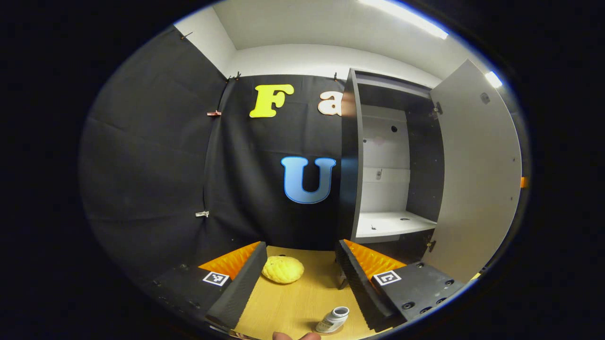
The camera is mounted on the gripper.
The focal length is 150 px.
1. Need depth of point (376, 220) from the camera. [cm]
53.0
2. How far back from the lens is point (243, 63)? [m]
0.956
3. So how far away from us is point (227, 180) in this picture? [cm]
87.3
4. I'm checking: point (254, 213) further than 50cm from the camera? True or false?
true
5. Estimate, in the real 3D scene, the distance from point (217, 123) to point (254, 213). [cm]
71.7
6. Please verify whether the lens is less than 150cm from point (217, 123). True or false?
true
